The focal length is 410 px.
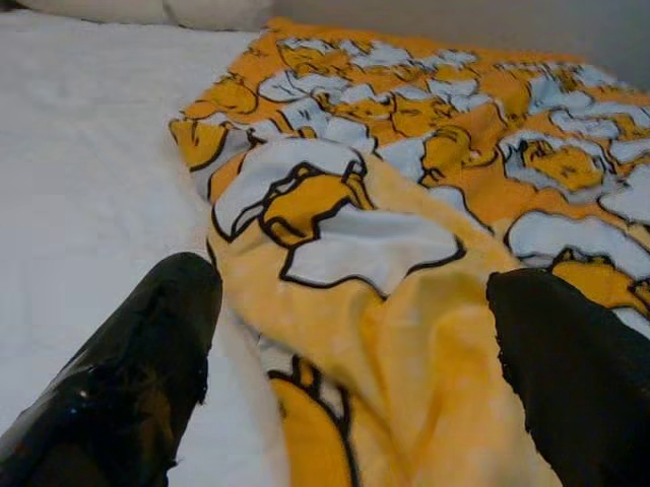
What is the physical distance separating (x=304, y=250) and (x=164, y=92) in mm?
520

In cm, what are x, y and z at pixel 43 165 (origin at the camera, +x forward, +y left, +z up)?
(47.8, 32.7, 8.2)

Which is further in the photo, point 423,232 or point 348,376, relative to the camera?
point 423,232

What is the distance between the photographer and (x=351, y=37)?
104.0 cm

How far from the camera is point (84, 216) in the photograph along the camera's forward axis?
1.337 feet

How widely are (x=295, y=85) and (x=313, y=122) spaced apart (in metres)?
0.175

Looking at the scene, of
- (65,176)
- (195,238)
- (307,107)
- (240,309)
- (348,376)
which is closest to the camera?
(348,376)

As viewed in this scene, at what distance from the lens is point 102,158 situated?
499 mm

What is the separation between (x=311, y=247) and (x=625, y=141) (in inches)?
23.68

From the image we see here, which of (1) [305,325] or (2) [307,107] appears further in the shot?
(2) [307,107]

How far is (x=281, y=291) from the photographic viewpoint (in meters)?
0.285

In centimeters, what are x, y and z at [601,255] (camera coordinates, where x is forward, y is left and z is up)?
(38.4, -26.1, -1.8)

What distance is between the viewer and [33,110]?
0.602 meters

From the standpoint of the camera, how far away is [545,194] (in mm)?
480

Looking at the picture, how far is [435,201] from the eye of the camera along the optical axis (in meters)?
0.358

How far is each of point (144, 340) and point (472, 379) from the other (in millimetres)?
196

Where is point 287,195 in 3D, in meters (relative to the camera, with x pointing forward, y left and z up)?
(0.343, 0.030, 0.034)

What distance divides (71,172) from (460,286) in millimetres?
443

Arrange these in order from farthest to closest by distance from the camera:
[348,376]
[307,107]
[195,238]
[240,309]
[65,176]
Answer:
1. [307,107]
2. [65,176]
3. [195,238]
4. [240,309]
5. [348,376]

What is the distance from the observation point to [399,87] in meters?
0.765

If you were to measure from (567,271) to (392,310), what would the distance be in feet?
0.683

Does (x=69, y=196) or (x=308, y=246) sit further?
(x=69, y=196)

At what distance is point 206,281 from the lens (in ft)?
0.311
